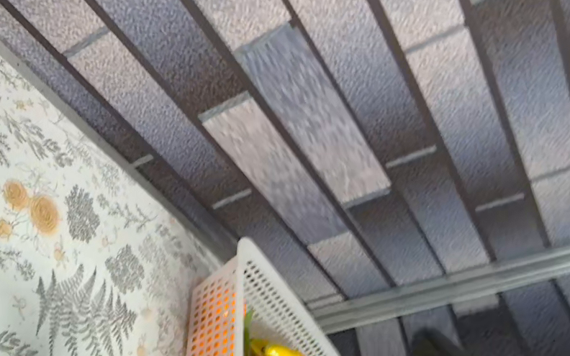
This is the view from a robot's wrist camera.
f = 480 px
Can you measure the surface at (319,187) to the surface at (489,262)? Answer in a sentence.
Between the surface at (319,187) and the surface at (489,262), the distance is 38.6 centimetres.
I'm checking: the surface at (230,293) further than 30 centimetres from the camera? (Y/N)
Y
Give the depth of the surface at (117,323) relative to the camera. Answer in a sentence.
The distance between the lens and the surface at (117,323) is 55.0 centimetres.
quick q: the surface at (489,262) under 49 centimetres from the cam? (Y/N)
N
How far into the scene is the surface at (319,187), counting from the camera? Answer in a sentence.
The distance between the lens and the surface at (319,187) is 80.7 centimetres.
